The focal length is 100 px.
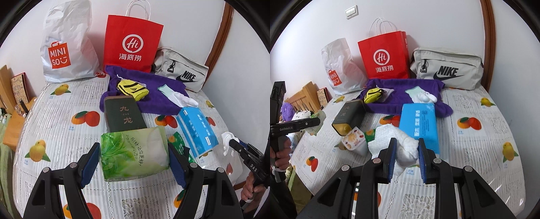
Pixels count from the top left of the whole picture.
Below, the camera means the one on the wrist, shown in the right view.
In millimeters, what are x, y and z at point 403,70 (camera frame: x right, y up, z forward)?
(-18, 218, 489)

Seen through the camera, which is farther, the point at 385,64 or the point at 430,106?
the point at 385,64

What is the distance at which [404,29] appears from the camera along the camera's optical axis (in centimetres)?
43.2

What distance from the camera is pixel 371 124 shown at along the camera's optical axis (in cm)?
33.3

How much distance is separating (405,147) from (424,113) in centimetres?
15.6

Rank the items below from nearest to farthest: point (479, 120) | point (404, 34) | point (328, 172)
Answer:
1. point (328, 172)
2. point (479, 120)
3. point (404, 34)

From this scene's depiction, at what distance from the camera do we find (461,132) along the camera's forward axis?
26.3 cm

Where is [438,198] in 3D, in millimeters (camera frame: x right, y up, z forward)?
(17, -46, 41)

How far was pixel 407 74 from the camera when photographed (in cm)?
50.5

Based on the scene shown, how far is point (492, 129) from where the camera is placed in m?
0.246

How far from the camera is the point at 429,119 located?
0.774ft

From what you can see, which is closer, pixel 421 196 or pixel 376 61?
pixel 421 196

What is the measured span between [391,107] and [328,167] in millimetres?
289

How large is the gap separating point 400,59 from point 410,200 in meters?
0.528

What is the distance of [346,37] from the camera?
17.76 inches

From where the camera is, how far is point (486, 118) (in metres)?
0.282

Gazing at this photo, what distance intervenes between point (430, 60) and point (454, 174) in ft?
1.508
